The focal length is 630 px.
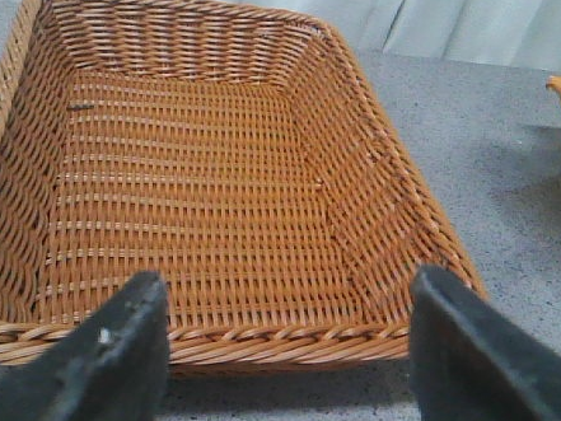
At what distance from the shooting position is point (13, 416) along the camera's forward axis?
6.6 centimetres

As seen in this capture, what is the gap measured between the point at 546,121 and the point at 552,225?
0.183 m

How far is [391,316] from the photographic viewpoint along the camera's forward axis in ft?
1.115

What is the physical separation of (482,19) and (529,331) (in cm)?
42.0

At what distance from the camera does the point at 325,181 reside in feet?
1.413

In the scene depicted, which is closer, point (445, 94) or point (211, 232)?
point (211, 232)

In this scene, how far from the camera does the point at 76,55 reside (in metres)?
0.475

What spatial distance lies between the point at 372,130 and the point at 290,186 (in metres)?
0.067

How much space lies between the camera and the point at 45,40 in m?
0.434

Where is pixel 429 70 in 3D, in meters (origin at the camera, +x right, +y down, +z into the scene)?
(0.159, -0.149, 0.660)

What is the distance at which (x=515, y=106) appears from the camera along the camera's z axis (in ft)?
2.103

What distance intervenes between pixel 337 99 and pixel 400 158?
9.5 cm

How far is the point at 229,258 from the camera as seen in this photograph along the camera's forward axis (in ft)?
1.190

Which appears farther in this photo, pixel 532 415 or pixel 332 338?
pixel 332 338

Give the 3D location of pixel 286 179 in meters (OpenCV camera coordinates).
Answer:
(0.004, -0.021, 0.433)

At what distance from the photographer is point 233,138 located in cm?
45.7

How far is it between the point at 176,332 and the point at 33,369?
0.570 feet

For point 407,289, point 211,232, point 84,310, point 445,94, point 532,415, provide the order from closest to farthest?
point 532,415 < point 84,310 < point 407,289 < point 211,232 < point 445,94

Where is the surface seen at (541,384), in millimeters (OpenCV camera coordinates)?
(30, 20, 75)

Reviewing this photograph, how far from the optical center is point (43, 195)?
0.356 metres

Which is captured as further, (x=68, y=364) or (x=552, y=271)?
(x=552, y=271)

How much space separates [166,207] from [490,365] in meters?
0.319

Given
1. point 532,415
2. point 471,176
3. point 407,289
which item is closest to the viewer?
point 532,415
